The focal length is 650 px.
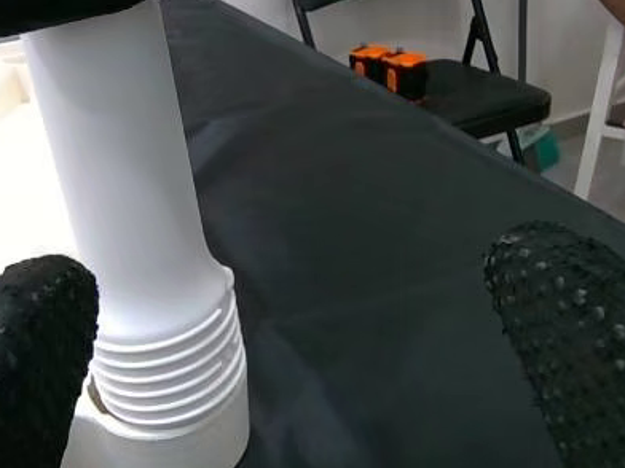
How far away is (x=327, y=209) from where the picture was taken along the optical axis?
1.209ft

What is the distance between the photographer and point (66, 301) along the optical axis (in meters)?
0.083

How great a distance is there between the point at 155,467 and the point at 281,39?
1.703 ft

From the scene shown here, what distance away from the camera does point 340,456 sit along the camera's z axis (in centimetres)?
23.1

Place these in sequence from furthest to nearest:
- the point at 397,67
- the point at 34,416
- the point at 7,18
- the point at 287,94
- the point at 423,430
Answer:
the point at 397,67, the point at 287,94, the point at 423,430, the point at 7,18, the point at 34,416

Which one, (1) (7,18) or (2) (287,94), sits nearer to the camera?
(1) (7,18)

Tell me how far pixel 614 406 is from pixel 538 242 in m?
0.027

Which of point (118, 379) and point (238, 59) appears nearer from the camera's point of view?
point (118, 379)

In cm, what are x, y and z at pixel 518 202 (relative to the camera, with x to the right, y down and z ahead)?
(11.0, -1.7, 35.8)

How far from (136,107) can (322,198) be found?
23.3cm

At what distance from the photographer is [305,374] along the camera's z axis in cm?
26.4

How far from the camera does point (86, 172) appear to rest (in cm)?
15.6

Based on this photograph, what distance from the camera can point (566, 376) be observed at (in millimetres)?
83

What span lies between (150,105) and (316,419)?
0.462 ft

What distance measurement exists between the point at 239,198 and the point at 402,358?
0.161m

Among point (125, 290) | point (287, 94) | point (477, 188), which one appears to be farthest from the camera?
point (287, 94)

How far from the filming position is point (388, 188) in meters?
0.382

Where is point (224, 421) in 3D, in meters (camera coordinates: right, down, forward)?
(-0.028, 0.060, 0.206)

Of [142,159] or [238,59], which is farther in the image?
[238,59]

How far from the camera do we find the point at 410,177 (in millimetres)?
391

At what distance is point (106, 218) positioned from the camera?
0.163 m

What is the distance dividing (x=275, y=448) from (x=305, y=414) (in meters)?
0.018

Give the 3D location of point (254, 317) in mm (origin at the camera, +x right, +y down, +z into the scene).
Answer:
(-27, 38, 296)
